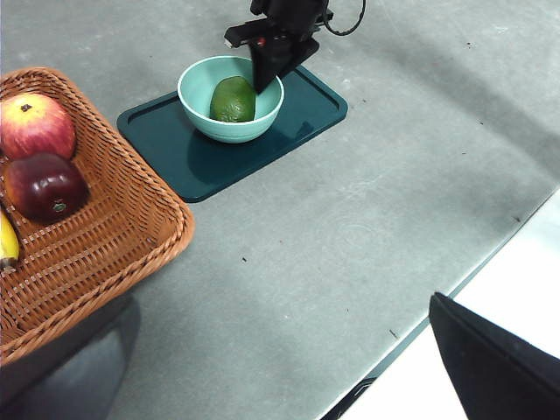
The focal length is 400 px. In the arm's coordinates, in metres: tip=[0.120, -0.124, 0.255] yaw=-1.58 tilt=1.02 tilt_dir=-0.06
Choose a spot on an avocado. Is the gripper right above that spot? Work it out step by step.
Avocado: pixel (234, 99)
Going straight down, the gripper lands: below the image
Offset right in the image ≈ -0.047 m
Offset up in the image ≈ 0.333 m
Image right, in the arm's axes = (cos(yaw), sin(yaw)) = (cos(-1.58), sin(-1.58)) = (-0.009, -1.000)
Image up, in the arm's axes = (-sin(yaw), cos(yaw)) = (1.000, -0.009)
Move = offset right · image right + offset up · image up = -0.047 · (-0.009, -1.000) + 0.333 · (1.000, -0.009) = (0.333, 0.044) m
Goal = tip + move = (0.120, -0.124) + (0.333, 0.044) = (0.453, -0.080) m
Length of the move = √(0.333² + 0.044²) = 0.336 m
Lined up (within 0.02 m)? 0.336 ≥ 0.02, so no
